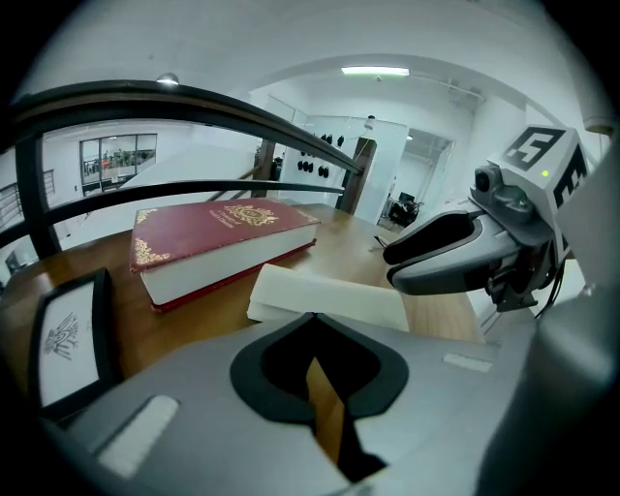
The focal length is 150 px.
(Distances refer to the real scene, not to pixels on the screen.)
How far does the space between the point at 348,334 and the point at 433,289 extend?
62mm

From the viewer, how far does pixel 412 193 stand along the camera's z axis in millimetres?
4130

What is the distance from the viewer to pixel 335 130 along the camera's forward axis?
286.2 centimetres

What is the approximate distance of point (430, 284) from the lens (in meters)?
0.076

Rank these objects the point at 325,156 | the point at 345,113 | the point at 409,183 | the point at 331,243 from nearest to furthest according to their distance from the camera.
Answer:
the point at 331,243 < the point at 325,156 < the point at 345,113 < the point at 409,183

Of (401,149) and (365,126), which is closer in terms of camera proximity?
(365,126)

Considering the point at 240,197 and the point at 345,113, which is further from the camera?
the point at 345,113

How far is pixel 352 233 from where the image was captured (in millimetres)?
414

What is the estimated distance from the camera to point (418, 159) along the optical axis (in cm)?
353.0

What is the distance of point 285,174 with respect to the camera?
361.1 centimetres

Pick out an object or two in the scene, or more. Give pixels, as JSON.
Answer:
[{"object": "case", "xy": [325, 296]}]

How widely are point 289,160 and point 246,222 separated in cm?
396.2

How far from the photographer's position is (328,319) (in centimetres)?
9.8

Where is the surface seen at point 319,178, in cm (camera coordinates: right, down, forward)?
(15.8, -166.3, 345.3)

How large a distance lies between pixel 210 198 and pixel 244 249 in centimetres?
189.3

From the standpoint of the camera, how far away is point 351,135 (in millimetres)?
2730

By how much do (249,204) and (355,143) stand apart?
3.437m

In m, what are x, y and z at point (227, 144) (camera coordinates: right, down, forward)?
(-1.539, -1.812, 2.103)
